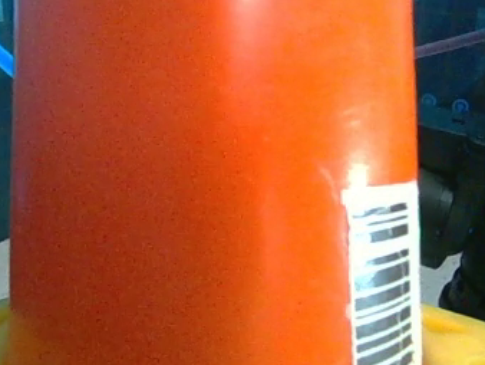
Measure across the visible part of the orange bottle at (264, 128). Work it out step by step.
Physical size ~ 4.5 cm
Edge pixels: (15, 128), (415, 128)
Size in the image = 415 - 15 = 400 px
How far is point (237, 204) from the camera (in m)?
0.05
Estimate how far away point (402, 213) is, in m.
0.06
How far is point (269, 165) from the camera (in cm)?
5.2
